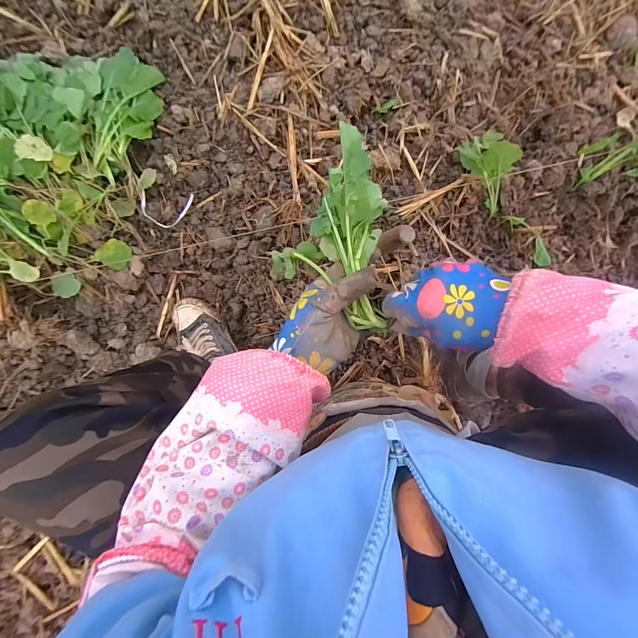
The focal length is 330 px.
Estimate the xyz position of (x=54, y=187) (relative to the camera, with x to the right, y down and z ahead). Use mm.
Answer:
(-423, -209, 522)

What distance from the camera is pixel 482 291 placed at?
0.24 metres

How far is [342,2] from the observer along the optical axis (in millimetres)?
546

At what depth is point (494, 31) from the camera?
1.880 feet

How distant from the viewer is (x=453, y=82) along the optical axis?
1.830 feet

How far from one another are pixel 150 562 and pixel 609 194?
0.82m

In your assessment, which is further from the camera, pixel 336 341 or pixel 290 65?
pixel 290 65

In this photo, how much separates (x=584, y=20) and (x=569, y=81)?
10.5 centimetres

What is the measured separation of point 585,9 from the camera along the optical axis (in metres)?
0.57

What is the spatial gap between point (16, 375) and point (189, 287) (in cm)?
32.4

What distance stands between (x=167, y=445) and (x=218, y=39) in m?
0.64

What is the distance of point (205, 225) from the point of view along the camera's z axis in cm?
60.0

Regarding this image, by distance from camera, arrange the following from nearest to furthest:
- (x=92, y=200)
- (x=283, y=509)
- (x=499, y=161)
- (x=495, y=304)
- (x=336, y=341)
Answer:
(x=283, y=509) → (x=495, y=304) → (x=336, y=341) → (x=499, y=161) → (x=92, y=200)

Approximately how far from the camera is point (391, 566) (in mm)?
124

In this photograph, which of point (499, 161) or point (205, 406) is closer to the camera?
point (205, 406)

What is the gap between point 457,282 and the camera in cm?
24.9

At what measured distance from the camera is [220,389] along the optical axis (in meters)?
0.26

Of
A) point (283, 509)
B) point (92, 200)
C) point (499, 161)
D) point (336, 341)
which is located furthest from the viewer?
point (92, 200)

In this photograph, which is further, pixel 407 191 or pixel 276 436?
pixel 407 191

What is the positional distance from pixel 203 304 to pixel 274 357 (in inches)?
15.56

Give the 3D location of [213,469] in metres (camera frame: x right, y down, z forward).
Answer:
(-0.081, 0.115, 0.250)

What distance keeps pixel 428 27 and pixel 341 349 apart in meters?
0.61

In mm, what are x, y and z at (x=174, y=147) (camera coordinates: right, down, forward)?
(-258, -305, 582)
